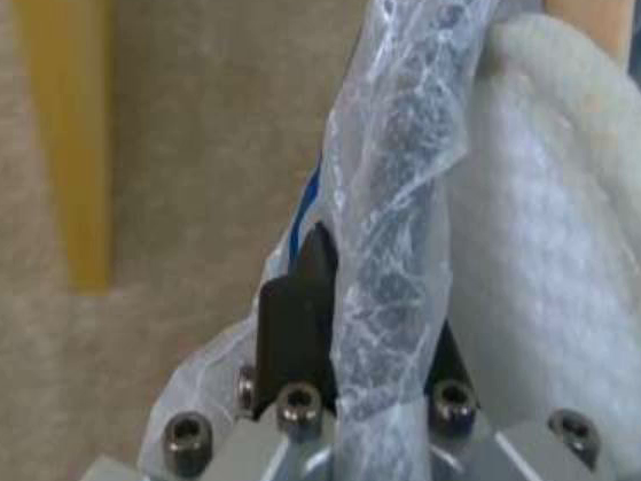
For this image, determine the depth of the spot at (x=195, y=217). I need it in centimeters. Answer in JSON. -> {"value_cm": 40.6}
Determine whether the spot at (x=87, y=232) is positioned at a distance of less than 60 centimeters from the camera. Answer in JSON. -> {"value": true}
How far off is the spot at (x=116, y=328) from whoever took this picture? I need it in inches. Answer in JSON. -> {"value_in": 14.0}
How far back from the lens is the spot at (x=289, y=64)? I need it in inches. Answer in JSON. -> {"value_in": 19.4}
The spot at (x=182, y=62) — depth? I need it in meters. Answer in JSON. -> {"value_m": 0.468}
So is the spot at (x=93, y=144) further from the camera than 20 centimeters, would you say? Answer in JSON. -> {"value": true}
